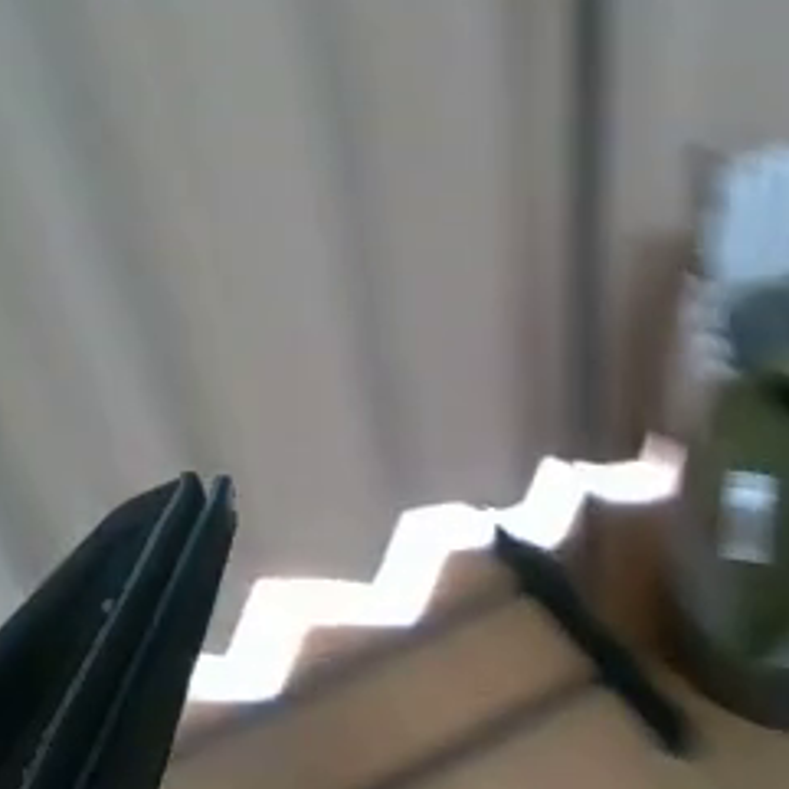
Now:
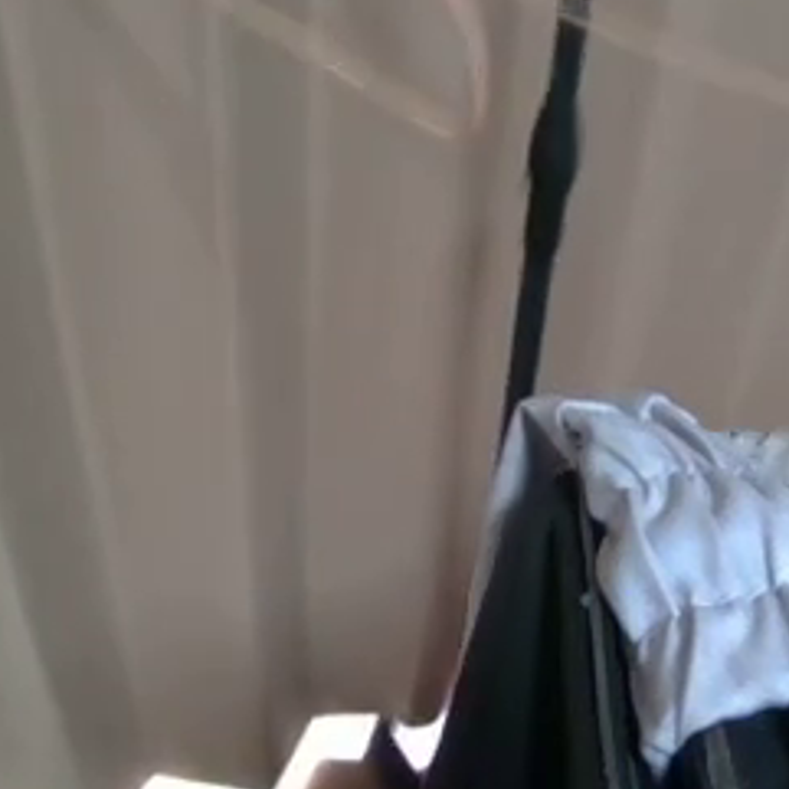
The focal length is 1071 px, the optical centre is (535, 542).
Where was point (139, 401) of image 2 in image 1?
[214, 163]
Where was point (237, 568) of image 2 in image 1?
[330, 340]
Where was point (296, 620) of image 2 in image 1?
[393, 399]
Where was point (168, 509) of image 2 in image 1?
[257, 280]
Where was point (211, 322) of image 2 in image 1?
[271, 67]
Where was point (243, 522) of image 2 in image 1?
[330, 290]
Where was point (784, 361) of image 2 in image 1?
out of view
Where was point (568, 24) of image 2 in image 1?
out of view
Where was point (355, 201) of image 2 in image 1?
out of view
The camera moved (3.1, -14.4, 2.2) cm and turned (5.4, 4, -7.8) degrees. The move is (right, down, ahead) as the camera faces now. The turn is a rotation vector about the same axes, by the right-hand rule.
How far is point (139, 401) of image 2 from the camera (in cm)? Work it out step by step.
In image 1: (214, 163)
Lens distortion: small
Corrected for the turn = (214, 163) rotated by (-5.4, -4, 7.8) degrees = (190, 222)
Shift in y = 222 − 401 = -179 px
Pixels from centre = 222 − 542 = -320 px
Depth = (focal length × move down − pixels from centre × move ahead) ÷ shift = (1071 × (-14.4) − (-320) × 2.2) ÷ (-179) = (-15422.4 − (-704)) ÷ (-179) = -14718.4 ÷ (-179) = 82.2 cm
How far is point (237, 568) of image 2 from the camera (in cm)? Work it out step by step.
In image 1: (330, 340)
Lens distortion: small
Corrected for the turn = (330, 340) rotated by (-5.4, -4, 7.8) degrees = (278, 410)
Shift in y = 410 − 568 = -158 px
Pixels from centre = 410 − 542 = -132 px
Depth = (focal length × move down − pixels from centre × move ahead) ÷ shift = (1071 × (-14.4) − (-132) × 2.2) ÷ (-158) = (-15422.4 − (-290.4)) ÷ (-158) = -15132 ÷ (-158) = 95.8 cm
